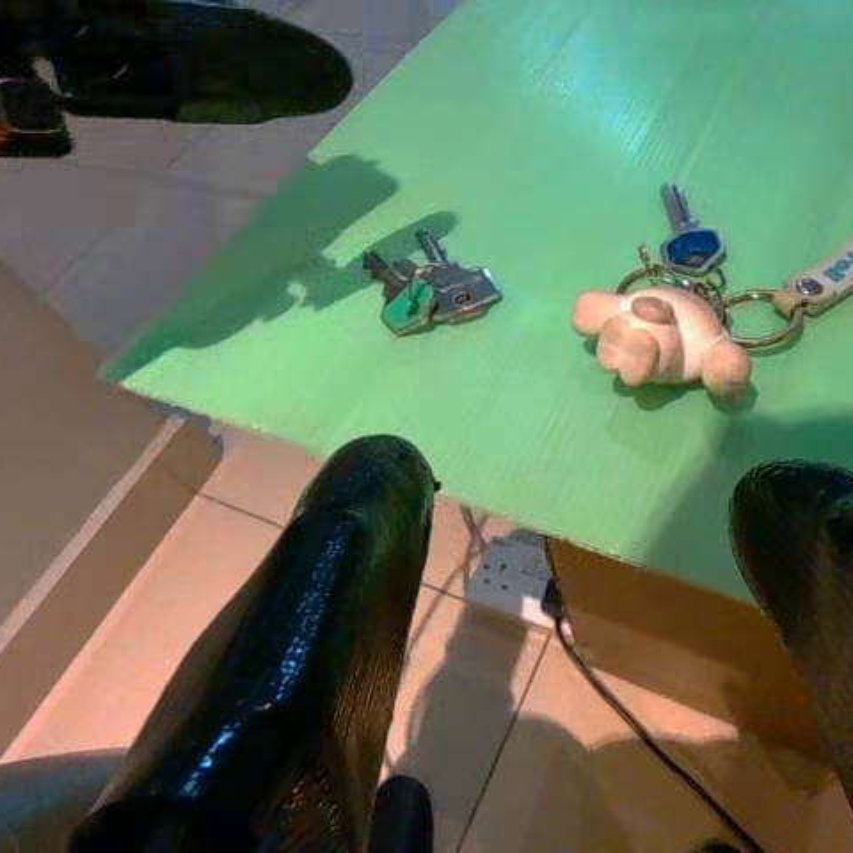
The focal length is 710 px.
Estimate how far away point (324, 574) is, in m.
0.065
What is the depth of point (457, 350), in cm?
23.0
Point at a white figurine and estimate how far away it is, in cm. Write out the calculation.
Pixel: (661, 336)
Opposite edges: (574, 327), (744, 348)
Size in the image = √((744 - 574)² + (348 - 327)²) = 171 px
Real size ≈ 4.9 cm
Distance = focal length × real size / size in the image = 710 × 4.9 / 171 = 20.3 cm
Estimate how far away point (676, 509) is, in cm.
18.5
